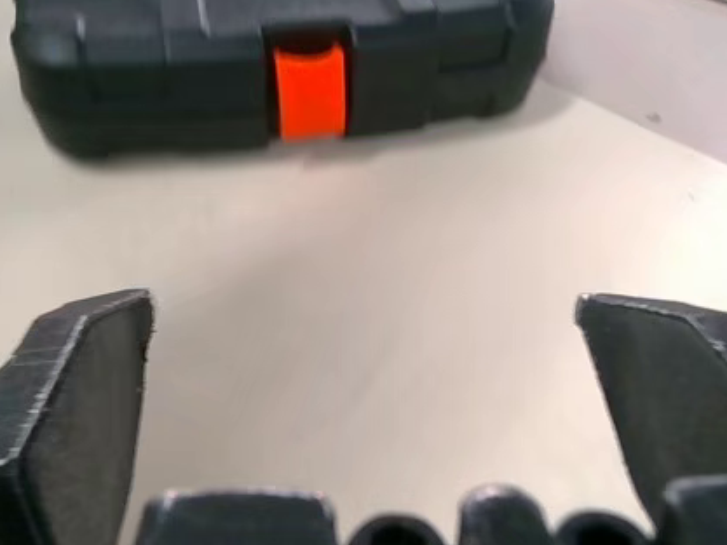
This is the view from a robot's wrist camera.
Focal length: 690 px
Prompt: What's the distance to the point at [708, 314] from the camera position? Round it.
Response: The camera is 3 in from the point at [708, 314].

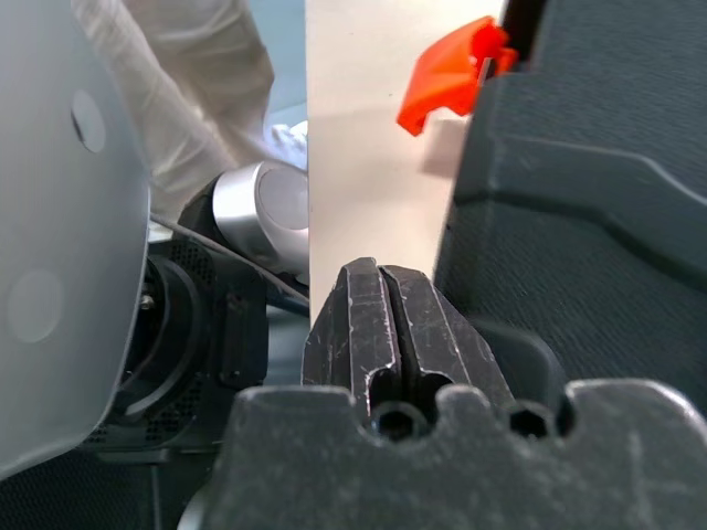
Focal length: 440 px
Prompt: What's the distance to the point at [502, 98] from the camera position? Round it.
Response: The camera is 4 in from the point at [502, 98].

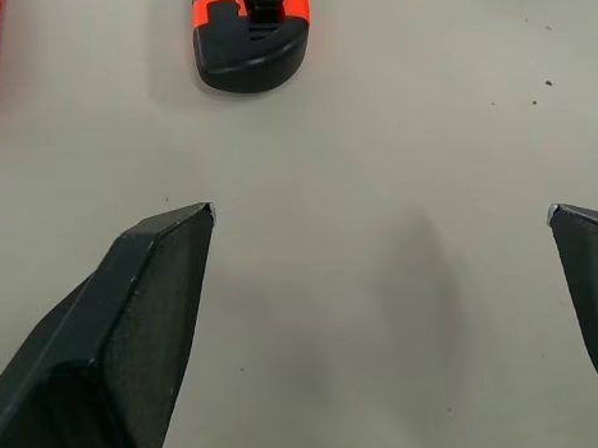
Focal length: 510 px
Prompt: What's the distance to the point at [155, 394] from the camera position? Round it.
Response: The camera is 3 in from the point at [155, 394].

